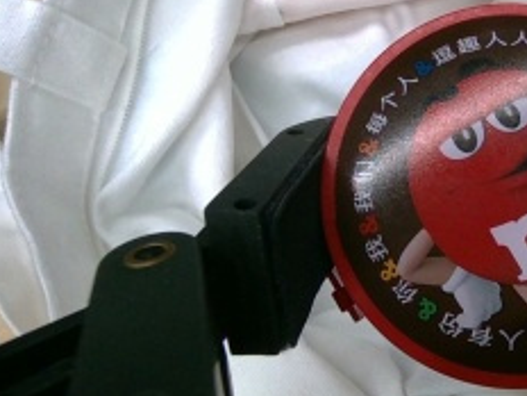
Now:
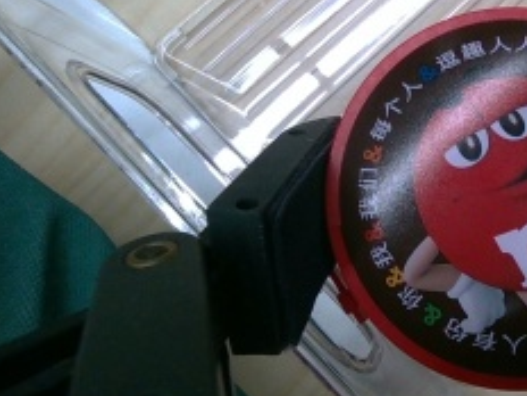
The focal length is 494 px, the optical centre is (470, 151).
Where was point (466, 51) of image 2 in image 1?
moved
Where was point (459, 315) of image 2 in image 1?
moved
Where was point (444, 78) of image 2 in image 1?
moved
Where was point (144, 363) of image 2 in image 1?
on the gripper
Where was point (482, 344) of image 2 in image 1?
moved
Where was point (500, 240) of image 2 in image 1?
moved
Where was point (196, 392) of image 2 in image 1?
on the gripper
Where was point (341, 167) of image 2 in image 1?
on the gripper
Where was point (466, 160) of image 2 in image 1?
moved
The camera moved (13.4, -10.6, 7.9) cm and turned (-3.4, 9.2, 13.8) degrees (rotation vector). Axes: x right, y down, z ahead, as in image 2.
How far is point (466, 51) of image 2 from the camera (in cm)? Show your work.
In image 1: it moved, so can't triangulate
Depth ≈ 8.0 cm
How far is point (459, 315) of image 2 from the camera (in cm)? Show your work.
In image 1: it moved, so can't triangulate
Depth ≈ 7.5 cm
